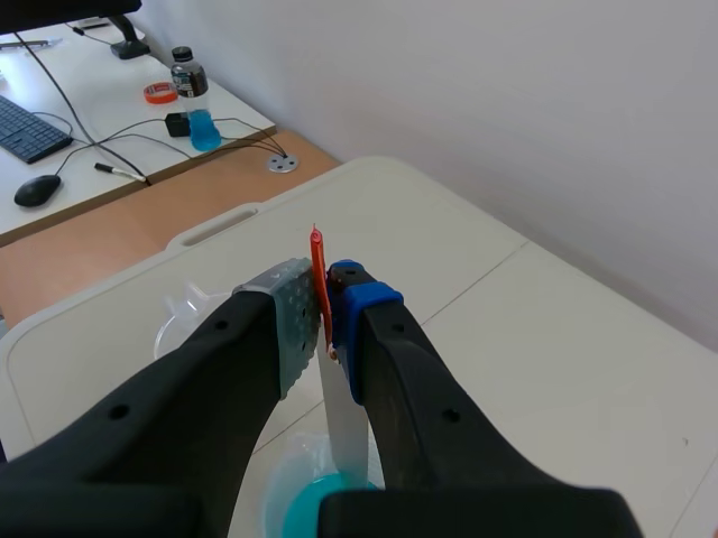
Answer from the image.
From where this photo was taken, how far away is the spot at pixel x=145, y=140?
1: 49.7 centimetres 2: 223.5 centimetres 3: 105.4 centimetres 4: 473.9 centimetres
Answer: 3
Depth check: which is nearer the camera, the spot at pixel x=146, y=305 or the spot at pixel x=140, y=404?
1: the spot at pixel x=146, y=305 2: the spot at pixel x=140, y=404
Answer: 2
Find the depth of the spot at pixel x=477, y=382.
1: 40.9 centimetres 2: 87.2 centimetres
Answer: 1
